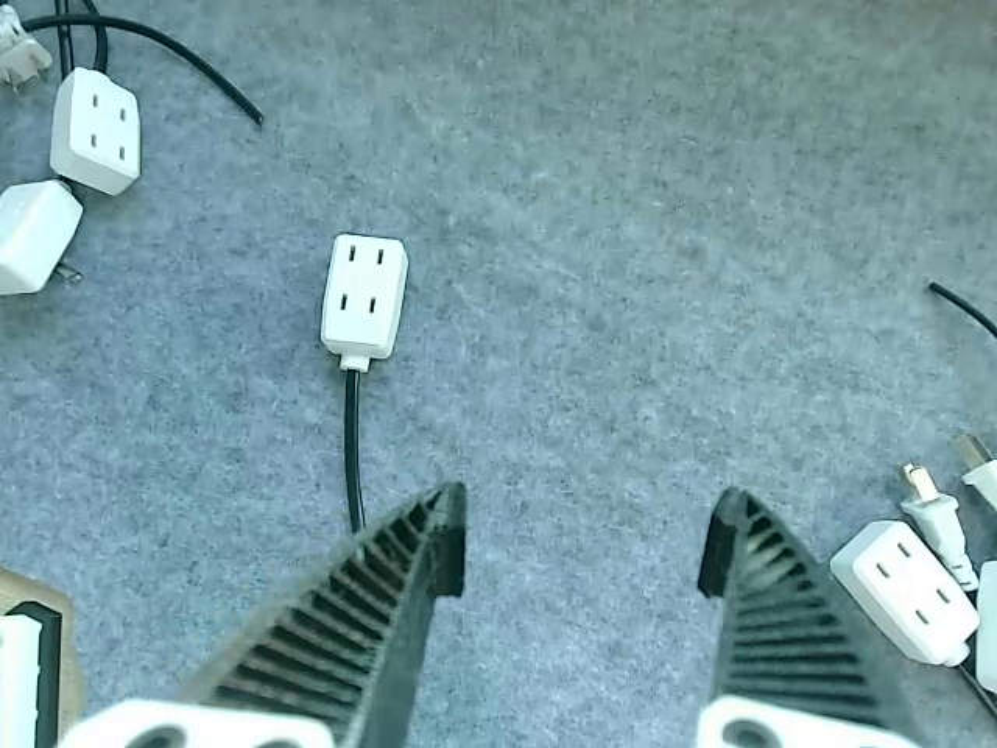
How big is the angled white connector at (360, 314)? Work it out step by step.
True span ~ 5.6 cm
Opposite edges: (352, 368), (373, 237)
Apparent span = sqrt((373 - 352)**2 + (368 - 237)**2) = 133 px
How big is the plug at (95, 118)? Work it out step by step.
True span ~ 5.1 cm
Opposite edges: (95, 70), (95, 187)
Apparent span = 187 - 70 = 117 px
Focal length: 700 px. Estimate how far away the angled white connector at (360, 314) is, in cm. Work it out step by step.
Depth = focal length * true span / apparent span = 700 * 5.6 / 133 = 29.5 cm
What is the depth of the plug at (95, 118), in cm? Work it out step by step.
Depth = focal length * true span / apparent span = 700 * 5.1 / 117 = 30.5 cm
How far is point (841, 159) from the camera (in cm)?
33.2
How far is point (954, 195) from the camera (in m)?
0.33
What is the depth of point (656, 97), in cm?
33.9
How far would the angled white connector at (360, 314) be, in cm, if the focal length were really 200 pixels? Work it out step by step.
Depth = focal length * true span / apparent span = 200 * 5.6 / 133 = 8.4 cm
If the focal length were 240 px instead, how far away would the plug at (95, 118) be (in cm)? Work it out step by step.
Depth = focal length * true span / apparent span = 240 * 5.1 / 117 = 10.5 cm
